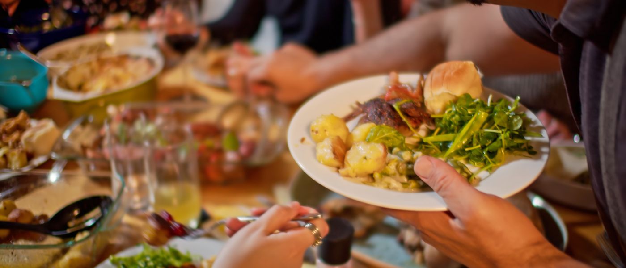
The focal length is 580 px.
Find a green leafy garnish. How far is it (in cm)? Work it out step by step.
Location: (479, 134)
Edge pixels: (422, 141), (539, 134)
Size in pixels = sqrt((539 - 422)^2 + (141 - 134)^2) = 117 px
Actual size ≈ 11.7 cm
Depth = focal length * actual size / size in pixels = 580 * 11.7 / 117 = 58.0 cm
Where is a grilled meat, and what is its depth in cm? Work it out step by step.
Location: (391, 115)
Edge pixels: (348, 115), (430, 119)
Size in pixels = sqrt((430 - 348)^2 + (119 - 115)^2) = 82 px
Actual size ≈ 8.7 cm
Depth = focal length * actual size / size in pixels = 580 * 8.7 / 82 = 61.5 cm
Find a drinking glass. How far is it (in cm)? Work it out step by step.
Location: (175, 172)
Edge pixels: (166, 120), (183, 223)
Size in pixels = sqrt((183 - 166)^2 + (223 - 120)^2) = 104 px
Actual size ≈ 14.3 cm
Depth = focal length * actual size / size in pixels = 580 * 14.3 / 104 = 79.8 cm
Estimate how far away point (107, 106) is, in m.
0.968
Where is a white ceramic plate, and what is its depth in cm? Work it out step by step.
Location: (391, 198)
Edge pixels: (287, 132), (539, 173)
Size in pixels = sqrt((539 - 287)^2 + (173 - 132)^2) = 255 px
Actual size ≈ 24.6 cm
Depth = focal length * actual size / size in pixels = 580 * 24.6 / 255 = 56.0 cm
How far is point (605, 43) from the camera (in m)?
0.466
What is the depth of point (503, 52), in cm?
101.6
